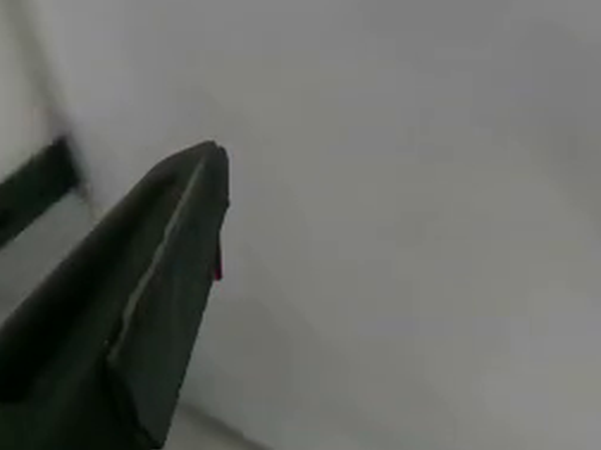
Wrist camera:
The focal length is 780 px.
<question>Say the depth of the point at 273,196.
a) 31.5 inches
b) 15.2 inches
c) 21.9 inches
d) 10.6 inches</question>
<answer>b</answer>
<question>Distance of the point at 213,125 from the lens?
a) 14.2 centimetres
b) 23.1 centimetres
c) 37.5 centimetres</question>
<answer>c</answer>
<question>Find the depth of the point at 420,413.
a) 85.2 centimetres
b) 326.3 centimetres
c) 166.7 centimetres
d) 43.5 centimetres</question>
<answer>d</answer>
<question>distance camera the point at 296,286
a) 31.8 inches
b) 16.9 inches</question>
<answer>b</answer>
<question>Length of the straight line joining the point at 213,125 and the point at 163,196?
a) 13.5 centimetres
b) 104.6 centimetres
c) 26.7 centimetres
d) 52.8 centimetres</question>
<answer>c</answer>
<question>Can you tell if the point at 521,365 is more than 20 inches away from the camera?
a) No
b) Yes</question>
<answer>a</answer>
